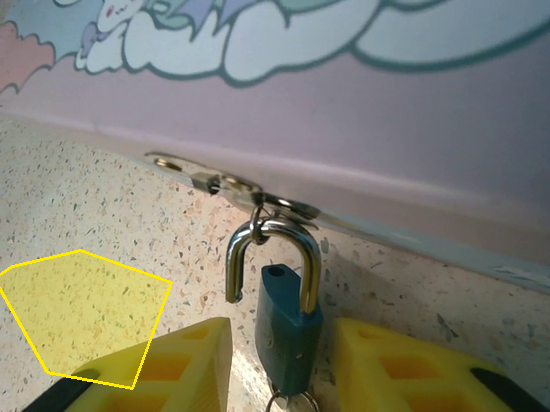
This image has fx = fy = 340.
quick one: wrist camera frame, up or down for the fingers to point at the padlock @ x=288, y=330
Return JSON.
{"value": "up"}
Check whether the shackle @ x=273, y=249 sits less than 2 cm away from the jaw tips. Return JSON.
{"value": false}
